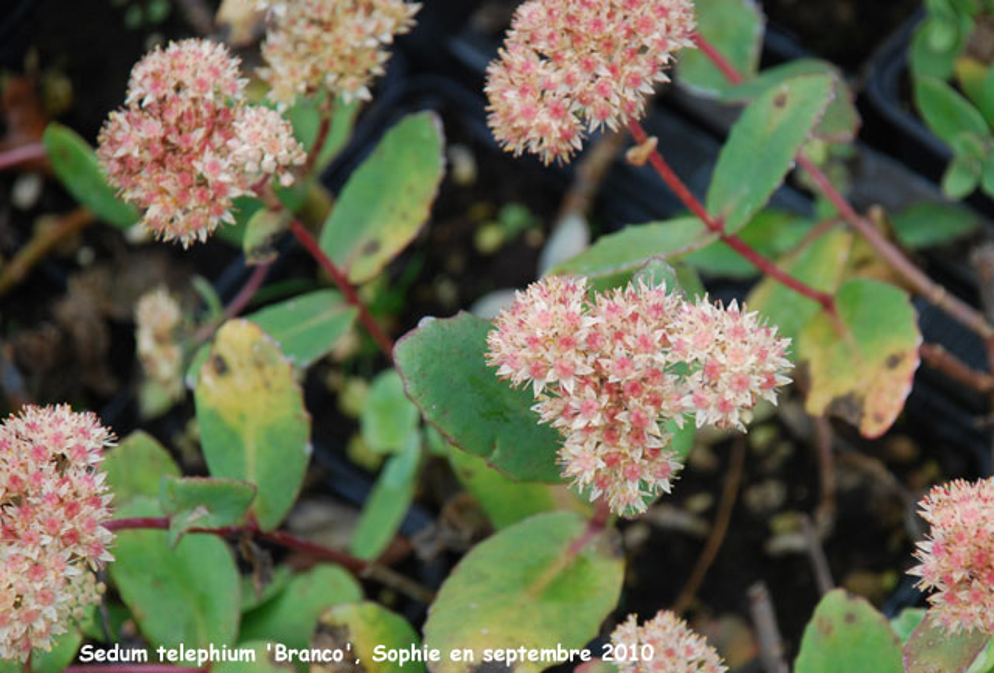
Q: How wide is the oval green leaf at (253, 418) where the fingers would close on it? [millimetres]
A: Approx. 22 mm
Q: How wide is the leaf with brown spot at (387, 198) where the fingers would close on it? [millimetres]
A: Approx. 19 mm
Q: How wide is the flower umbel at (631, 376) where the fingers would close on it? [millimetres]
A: Approx. 51 mm
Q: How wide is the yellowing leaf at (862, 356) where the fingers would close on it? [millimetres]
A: Approx. 25 mm
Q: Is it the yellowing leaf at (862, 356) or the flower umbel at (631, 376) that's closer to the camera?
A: The flower umbel
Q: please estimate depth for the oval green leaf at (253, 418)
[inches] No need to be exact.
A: Approx. 14 in
